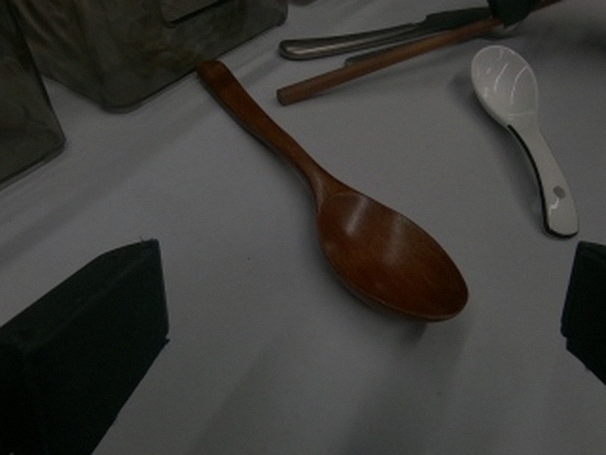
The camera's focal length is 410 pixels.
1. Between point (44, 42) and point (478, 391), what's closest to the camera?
Point (478, 391).
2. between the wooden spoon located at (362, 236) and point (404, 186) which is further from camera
Point (404, 186).
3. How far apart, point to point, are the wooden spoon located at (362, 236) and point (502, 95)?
0.148 meters.
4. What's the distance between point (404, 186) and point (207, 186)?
0.089 meters.
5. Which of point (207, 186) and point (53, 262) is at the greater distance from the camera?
Point (207, 186).
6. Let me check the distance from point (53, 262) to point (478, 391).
0.152 meters.
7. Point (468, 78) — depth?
0.263 meters.
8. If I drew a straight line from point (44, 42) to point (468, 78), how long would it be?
0.237 meters.
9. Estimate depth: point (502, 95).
0.233 meters.
